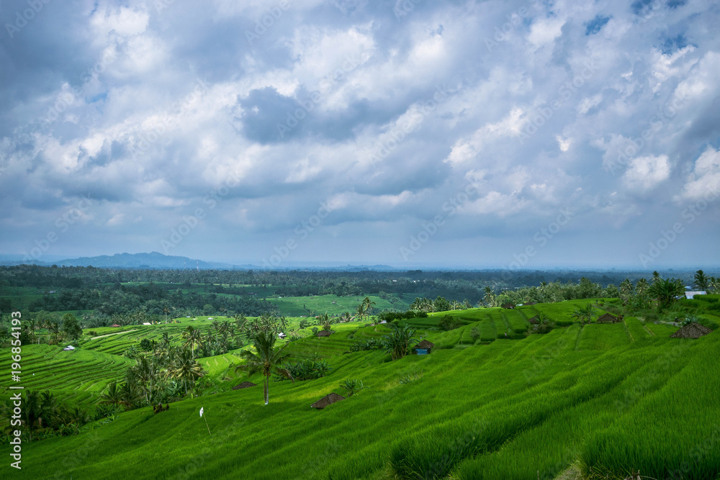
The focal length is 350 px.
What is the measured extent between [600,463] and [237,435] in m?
27.5

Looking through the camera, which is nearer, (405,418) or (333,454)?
(333,454)

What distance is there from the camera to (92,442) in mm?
37750

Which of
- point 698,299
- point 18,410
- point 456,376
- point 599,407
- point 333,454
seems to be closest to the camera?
point 599,407

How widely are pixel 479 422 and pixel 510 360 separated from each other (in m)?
32.1

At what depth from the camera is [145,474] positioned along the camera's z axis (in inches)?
757

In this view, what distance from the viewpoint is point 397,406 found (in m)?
18.7

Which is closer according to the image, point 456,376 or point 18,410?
point 456,376

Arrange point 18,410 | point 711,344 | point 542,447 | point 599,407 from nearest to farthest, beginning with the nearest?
point 542,447
point 599,407
point 711,344
point 18,410

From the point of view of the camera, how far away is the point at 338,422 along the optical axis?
2089 cm

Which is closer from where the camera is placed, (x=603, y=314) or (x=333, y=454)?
(x=333, y=454)

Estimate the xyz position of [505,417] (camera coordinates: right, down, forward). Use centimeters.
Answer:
(407, 496, 970)

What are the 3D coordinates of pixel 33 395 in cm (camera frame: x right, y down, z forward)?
(-4739, 2257, 5041)

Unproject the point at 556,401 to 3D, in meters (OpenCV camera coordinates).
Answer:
(6.38, 5.24, 11.29)

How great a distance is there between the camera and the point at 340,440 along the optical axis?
14234mm

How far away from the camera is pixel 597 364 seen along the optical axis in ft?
57.7

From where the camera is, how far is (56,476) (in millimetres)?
25609

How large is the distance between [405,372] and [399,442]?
129 feet

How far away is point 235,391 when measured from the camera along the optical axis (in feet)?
212

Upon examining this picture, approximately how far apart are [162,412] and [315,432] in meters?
36.4

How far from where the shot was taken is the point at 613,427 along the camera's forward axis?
7020 mm

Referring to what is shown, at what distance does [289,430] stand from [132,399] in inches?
2246

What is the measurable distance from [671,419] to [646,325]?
6046 centimetres
